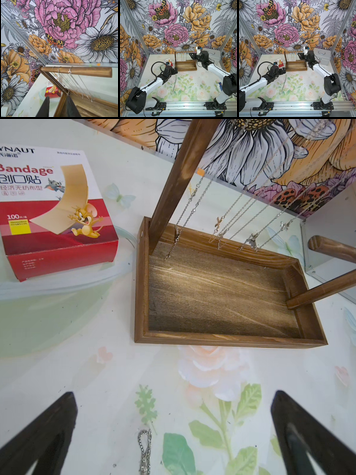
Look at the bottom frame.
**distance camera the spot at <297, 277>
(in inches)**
14.7in

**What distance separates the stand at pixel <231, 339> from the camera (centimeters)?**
24.7cm

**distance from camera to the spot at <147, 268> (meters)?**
0.233m

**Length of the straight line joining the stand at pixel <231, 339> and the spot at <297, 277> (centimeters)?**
21.8cm

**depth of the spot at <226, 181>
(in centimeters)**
47.6cm

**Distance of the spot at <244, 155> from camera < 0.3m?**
No

